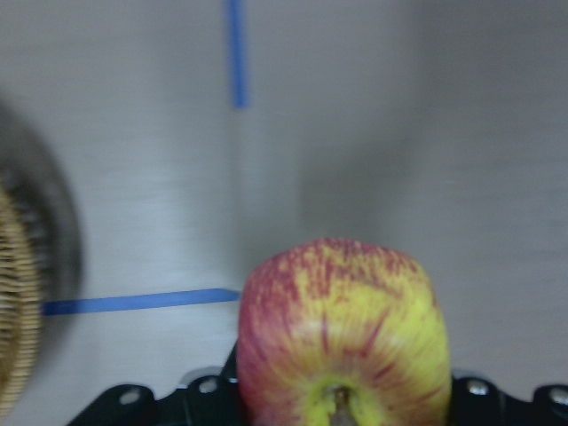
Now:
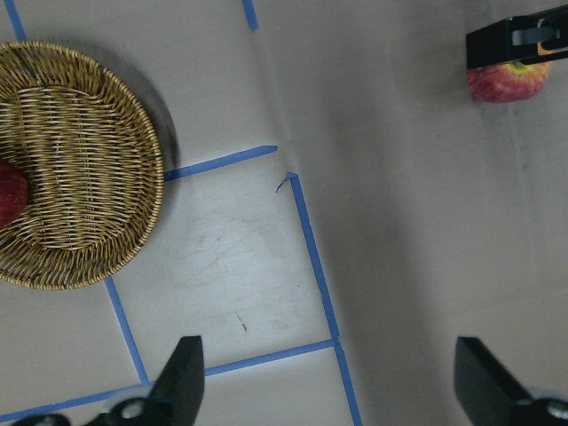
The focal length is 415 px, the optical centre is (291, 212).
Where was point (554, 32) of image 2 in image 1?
moved
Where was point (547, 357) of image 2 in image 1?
out of view
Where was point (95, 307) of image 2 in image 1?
out of view
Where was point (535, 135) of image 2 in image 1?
out of view
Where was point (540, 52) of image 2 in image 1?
moved
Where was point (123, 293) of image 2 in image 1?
out of view
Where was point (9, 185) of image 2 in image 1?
out of view
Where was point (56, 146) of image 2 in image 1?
out of view
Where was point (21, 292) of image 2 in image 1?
out of view
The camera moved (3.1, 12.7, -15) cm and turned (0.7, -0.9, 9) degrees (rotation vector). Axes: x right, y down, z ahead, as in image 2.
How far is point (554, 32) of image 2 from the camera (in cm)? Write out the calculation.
Same point in image 1: it moved, so can't triangulate
Depth by eye ≈ 26.9 cm
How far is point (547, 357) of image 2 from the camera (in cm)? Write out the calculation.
Same point in image 1: out of view, so can't triangulate
Depth by eye ≈ 48.9 cm
